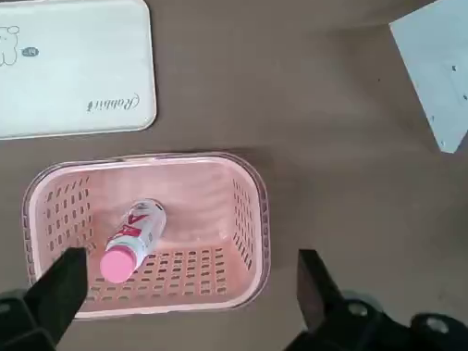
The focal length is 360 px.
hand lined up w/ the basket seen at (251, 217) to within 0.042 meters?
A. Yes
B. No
B
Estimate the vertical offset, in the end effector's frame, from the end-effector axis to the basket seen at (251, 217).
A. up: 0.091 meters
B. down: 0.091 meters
B
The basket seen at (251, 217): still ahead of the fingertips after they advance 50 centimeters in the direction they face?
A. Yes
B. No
B
